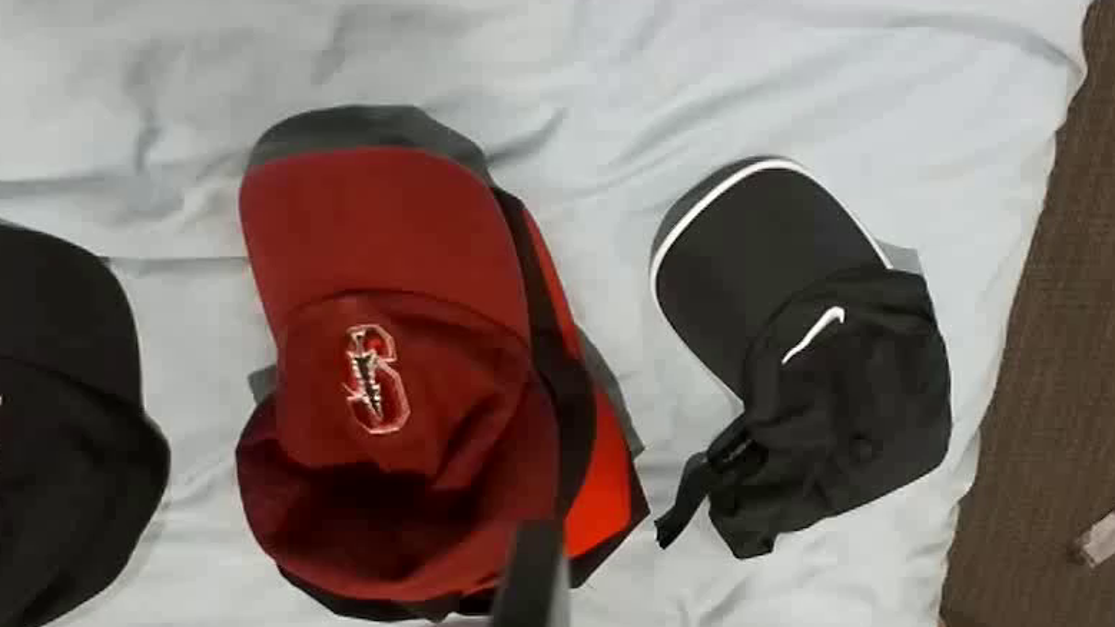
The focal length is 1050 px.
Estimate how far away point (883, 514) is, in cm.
73.9
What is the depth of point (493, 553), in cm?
55.2
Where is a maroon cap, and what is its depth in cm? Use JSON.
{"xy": [397, 455], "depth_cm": 54.4}
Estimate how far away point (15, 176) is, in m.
0.54
